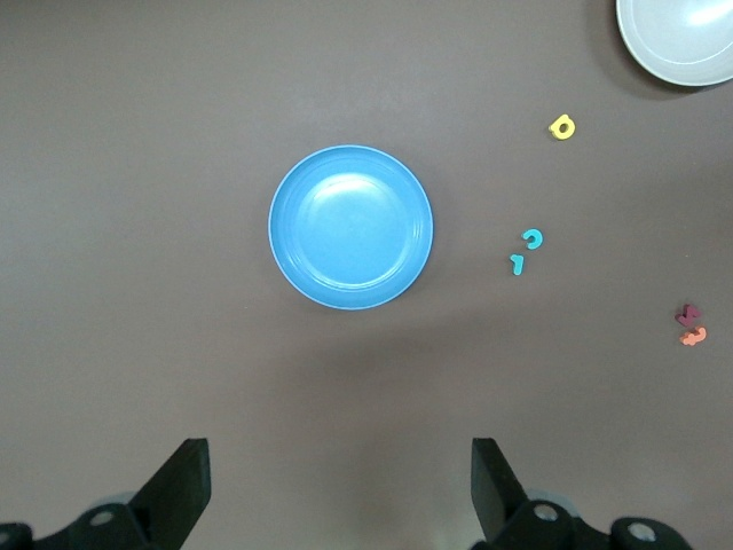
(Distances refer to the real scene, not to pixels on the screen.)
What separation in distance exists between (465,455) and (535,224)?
330 millimetres

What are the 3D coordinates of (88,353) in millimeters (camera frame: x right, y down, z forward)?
(-381, 99, 596)

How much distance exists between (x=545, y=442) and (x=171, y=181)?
60.5 centimetres

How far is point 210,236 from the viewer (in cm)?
56.1

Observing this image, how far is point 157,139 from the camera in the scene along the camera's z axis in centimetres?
53.8

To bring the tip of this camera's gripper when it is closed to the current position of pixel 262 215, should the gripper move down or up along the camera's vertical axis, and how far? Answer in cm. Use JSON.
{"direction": "up", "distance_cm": 14.2}

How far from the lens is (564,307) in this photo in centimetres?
57.3

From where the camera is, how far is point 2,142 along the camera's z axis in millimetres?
542

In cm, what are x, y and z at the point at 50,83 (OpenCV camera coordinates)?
(-38.2, -23.6, 52.7)

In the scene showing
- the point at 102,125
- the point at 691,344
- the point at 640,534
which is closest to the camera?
the point at 640,534

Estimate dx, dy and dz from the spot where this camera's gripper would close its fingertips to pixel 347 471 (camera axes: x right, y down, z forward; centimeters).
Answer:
(-2.2, 20.8, 46.1)

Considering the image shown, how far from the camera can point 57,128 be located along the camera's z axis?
537 mm

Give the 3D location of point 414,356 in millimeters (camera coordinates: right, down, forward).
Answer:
(58, 102, 589)

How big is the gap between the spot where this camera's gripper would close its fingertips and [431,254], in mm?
418

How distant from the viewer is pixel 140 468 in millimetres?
630

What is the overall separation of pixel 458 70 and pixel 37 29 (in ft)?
1.621

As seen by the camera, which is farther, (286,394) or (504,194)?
(286,394)

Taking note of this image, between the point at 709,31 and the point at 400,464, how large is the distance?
65.3 centimetres

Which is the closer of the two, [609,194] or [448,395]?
[609,194]

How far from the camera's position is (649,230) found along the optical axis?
55.2 centimetres

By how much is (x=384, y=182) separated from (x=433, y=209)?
69 millimetres

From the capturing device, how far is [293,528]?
25.47 inches

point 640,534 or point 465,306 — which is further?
point 465,306

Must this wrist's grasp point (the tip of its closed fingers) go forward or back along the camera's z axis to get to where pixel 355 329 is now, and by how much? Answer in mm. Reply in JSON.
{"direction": "forward", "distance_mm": 419}

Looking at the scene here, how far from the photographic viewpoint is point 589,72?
0.516 metres

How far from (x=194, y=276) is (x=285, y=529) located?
39.3 cm

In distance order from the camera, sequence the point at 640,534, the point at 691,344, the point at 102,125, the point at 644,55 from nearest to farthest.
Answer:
the point at 640,534, the point at 644,55, the point at 102,125, the point at 691,344
